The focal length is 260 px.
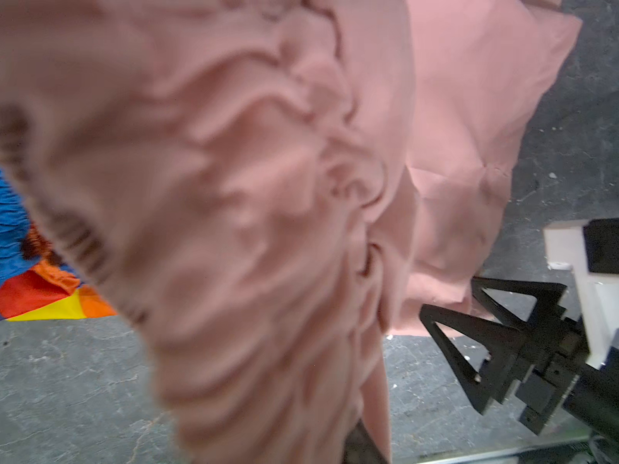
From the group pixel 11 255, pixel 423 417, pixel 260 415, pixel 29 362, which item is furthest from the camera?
pixel 423 417

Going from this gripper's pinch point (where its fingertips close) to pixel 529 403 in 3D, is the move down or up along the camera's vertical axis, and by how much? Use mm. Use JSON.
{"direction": "down", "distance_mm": 71}

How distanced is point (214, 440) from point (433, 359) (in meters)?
0.334

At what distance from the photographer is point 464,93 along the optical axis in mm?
250

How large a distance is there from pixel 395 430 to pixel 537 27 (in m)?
0.457

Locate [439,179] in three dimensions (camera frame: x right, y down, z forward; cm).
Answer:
(12.8, -4.9, 26.9)

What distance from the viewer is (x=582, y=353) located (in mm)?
200

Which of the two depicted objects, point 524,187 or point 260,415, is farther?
point 524,187

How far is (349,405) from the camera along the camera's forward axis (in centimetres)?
10.5

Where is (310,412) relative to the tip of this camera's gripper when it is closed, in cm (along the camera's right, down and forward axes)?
(0.9, 1.4, 0.3)

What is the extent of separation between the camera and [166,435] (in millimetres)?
323

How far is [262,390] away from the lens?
0.098 meters

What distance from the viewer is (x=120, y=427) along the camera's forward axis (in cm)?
30.9

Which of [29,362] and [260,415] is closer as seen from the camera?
[260,415]

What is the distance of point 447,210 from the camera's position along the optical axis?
0.279 m

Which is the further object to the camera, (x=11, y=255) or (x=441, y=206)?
(x=441, y=206)

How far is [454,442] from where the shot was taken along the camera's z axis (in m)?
0.407

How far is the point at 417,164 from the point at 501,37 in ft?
0.396

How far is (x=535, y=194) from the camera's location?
30.6cm

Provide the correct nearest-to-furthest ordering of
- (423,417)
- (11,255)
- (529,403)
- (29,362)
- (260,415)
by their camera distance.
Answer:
(260,415), (11,255), (529,403), (29,362), (423,417)

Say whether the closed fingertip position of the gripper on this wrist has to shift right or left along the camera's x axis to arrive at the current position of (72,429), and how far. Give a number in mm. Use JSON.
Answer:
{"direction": "left", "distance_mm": 278}

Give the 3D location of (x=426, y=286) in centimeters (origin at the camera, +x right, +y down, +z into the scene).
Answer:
(12.2, 5.3, 28.6)

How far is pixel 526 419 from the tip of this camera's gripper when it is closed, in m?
0.225

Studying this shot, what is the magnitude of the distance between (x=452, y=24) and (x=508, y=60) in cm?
6.7

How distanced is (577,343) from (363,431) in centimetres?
21.2

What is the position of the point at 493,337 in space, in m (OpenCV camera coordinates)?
(0.138, 0.075, 0.213)
